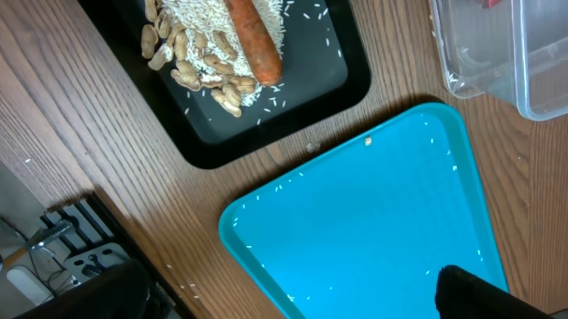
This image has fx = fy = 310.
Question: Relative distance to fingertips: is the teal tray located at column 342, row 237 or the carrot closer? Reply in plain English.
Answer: the carrot

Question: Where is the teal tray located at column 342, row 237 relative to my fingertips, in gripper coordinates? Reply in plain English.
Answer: The hand-frame displacement from the fingertips to the teal tray located at column 342, row 237 is 2.5 inches to the right, 7.0 inches down and 9.5 inches forward.

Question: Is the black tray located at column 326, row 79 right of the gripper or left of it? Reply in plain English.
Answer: Right, I think.

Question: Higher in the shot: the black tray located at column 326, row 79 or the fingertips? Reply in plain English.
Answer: In the shot, the black tray located at column 326, row 79 appears higher than the fingertips.

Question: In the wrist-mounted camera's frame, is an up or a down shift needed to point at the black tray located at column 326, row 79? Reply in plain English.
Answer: It has to go up to point at the black tray located at column 326, row 79.

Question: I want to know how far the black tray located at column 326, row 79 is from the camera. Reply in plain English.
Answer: The camera is 11.8 inches from the black tray located at column 326, row 79.

